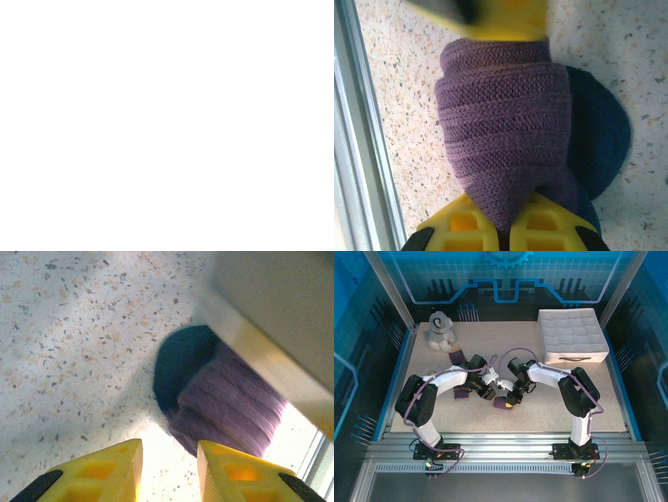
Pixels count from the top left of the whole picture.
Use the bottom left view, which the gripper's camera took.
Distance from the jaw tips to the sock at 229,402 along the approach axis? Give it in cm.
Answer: approx. 1.4 centimetres
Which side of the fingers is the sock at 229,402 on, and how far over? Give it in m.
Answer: right: 0.029 metres
